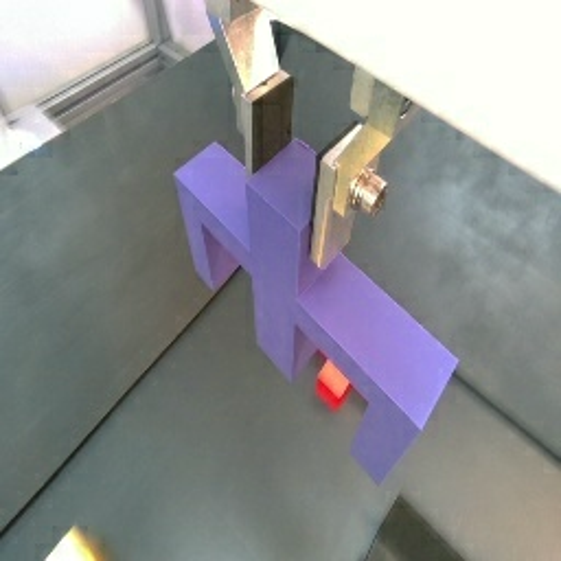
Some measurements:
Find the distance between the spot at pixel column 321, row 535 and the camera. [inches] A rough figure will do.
Approx. 13 in.
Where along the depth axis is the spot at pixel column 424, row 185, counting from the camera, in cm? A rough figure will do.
Approx. 43 cm.
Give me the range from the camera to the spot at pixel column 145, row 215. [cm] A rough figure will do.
Approx. 40 cm.
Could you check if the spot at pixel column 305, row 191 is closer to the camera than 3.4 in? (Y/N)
N.
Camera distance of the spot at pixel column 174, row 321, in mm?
Approx. 419 mm.
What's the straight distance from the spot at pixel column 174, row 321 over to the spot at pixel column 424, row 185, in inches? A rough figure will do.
Approx. 13 in.
